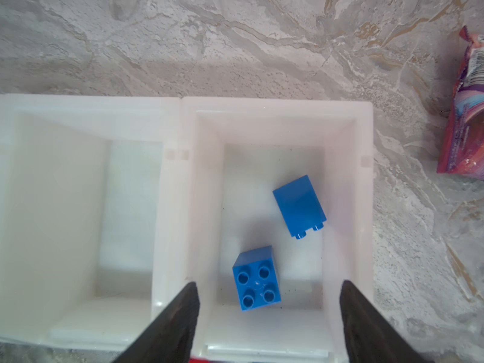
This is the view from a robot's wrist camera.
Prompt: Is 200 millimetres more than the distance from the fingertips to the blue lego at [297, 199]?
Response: yes

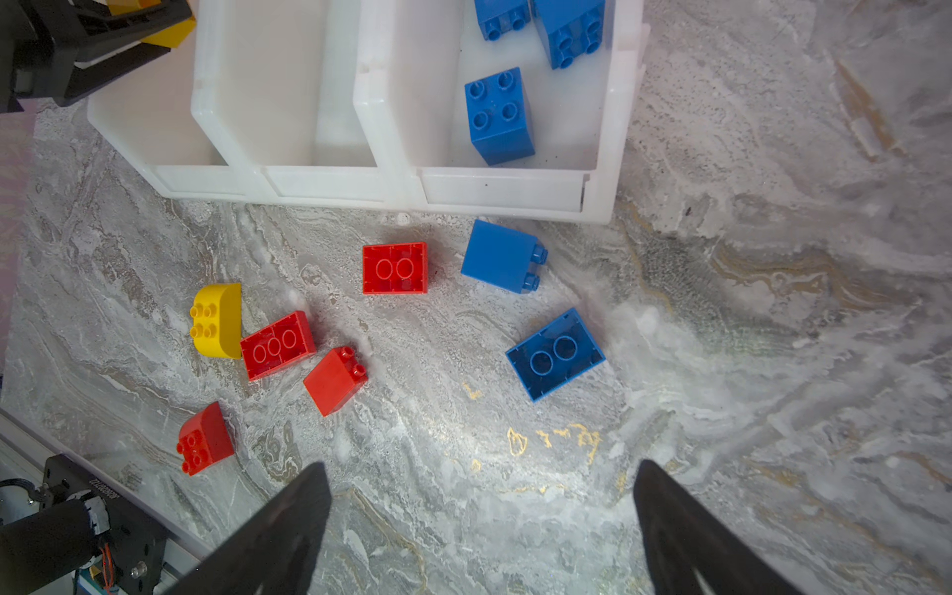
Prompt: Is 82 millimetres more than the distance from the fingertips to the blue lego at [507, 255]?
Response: no

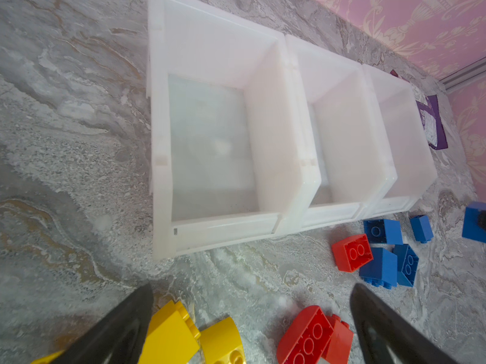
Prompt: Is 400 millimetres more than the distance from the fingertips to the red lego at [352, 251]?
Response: yes

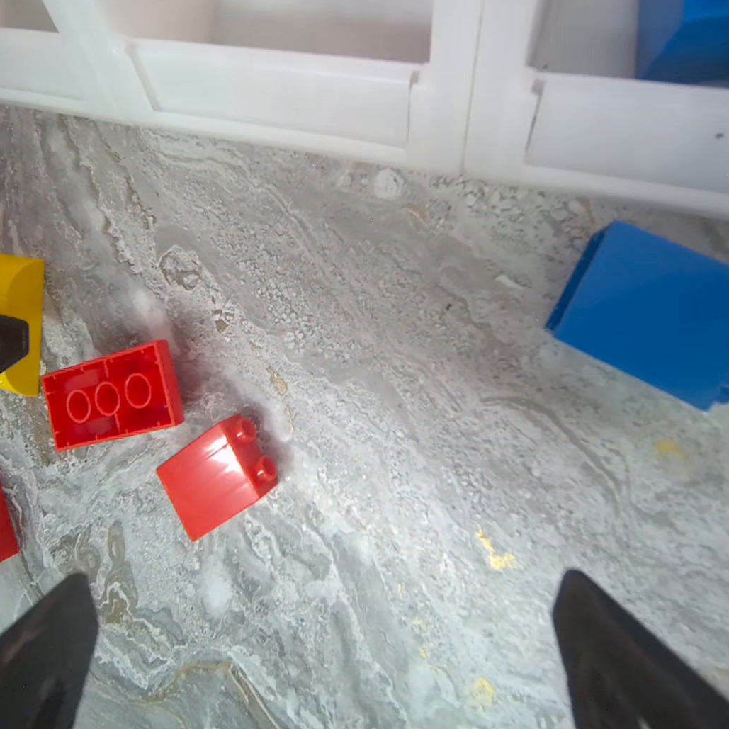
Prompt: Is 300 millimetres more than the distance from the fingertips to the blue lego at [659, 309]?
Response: yes

